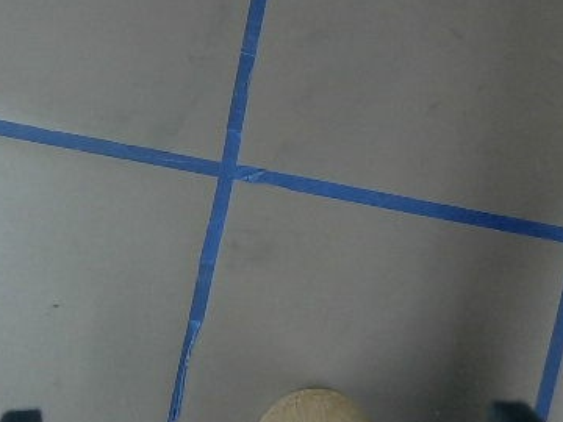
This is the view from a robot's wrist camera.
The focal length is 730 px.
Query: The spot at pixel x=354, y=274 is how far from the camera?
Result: approx. 48.7 centimetres
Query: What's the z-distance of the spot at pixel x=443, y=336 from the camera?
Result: approx. 49.8 centimetres
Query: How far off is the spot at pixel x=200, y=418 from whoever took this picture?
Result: approx. 49.1 centimetres
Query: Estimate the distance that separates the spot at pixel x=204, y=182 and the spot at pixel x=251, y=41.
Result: approx. 9.5 centimetres
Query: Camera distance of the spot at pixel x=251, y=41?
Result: approx. 46.0 centimetres
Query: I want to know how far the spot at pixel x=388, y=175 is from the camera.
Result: approx. 48.0 centimetres
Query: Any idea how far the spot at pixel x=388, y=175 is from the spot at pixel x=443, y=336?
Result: approx. 11.3 centimetres
